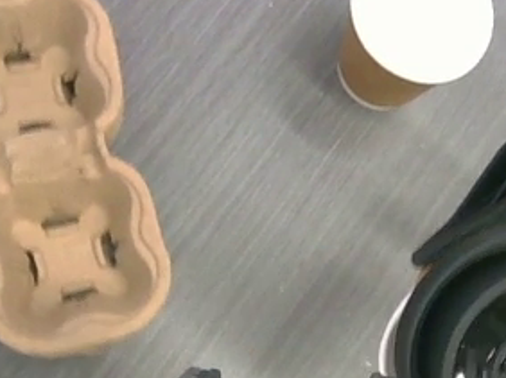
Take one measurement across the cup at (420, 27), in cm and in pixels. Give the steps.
Physical size ≈ 8.5 cm
Opposite edges: (350, 15), (488, 39)
Apparent size = √((488 − 350)² + (39 − 15)²) = 140 px
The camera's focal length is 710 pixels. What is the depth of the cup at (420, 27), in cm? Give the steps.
Depth = focal length × physical size ÷ apparent size = 710 × 8.5 ÷ 140 = 43.1 cm
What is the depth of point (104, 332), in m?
0.384
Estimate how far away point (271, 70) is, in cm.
48.9
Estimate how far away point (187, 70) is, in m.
0.477
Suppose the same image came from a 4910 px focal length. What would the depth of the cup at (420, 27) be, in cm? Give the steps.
Depth = focal length × physical size ÷ apparent size = 4910 × 8.5 ÷ 140 = 298.1 cm
